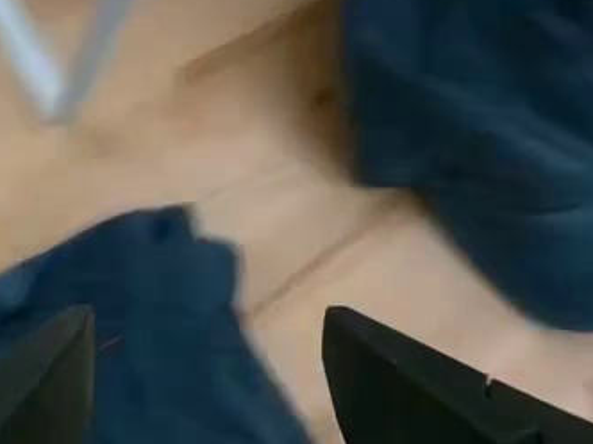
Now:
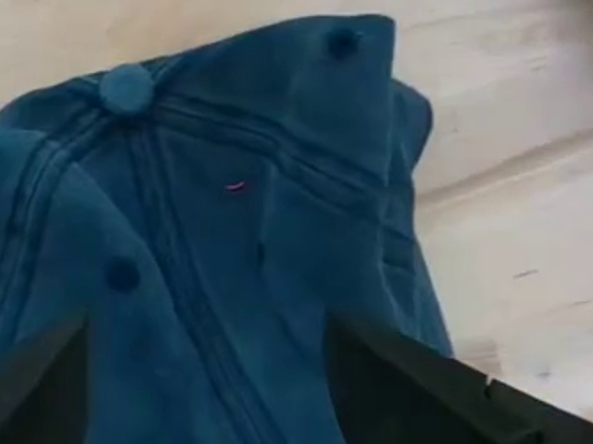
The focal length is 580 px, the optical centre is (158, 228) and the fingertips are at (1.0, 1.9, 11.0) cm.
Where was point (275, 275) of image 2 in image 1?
[156, 407]
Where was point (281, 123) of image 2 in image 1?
[130, 292]
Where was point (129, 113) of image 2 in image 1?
[17, 305]
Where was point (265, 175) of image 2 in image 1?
[125, 327]
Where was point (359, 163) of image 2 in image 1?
[193, 308]
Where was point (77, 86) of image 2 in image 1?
out of view
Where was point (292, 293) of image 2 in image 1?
[171, 427]
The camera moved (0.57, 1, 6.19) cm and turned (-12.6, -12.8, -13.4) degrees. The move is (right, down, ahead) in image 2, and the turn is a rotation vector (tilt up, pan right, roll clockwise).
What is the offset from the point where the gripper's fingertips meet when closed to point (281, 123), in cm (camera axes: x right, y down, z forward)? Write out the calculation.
In image 1: (130, 292)
Lens distortion: small
Without the rotation = (130, 292) rotated by (12.6, 12.8, 13.4) degrees = (261, 172)
Disparity in y = 172 - 123 = 49 px
Pixels from centre = 172 - 228 = -56 px
Depth = (focal length × move down - pixels from centre × move ahead) / disparity = (580 × 1 - (-56) × 6.19) / 49 = (580 - (-346.64)) / 49 = 926.64 / 49 = 18.9 cm
Right of the camera = (x - centre x) × depth / focal length = (281 - 158) × 18.9 / 580 = 4.0 cm
Down from the camera = (y - centre y) × depth / focal length = (123 - 228) × 18.9 / 580 = -3.4 cm
Offset = (right, down, depth) - fingertips = (4.0, -3.4, 18.9) - (1.0, 1.9, 11.0) = (3.0, -5.3, 7.9) cm
Is that point where the fingertips would close? no
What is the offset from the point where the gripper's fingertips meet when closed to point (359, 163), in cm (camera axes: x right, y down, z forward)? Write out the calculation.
In image 1: (193, 308)
Lens distortion: small
Without the rotation = (193, 308) rotated by (12.6, 12.8, 13.4) degrees = (320, 203)
Disparity in y = 203 - 163 = 40 px
Pixels from centre = 203 - 228 = -25 px
Depth = (focal length × move down - pixels from centre × move ahead) / disparity = (580 × 1 - (-25) × 6.19) / 40 = (580 - (-154.75)) / 40 = 734.75 / 40 = 18.4 cm
Right of the camera = (x - centre x) × depth / focal length = (359 - 158) × 18.4 / 580 = 6.4 cm
Down from the camera = (y - centre y) × depth / focal length = (163 - 228) × 18.4 / 580 = -2.1 cm
Offset = (right, down, depth) - fingertips = (6.4, -2.1, 18.4) - (1.0, 1.9, 11.0) = (5.4, -4.0, 7.4) cm
Is that point where the fingertips would close? no
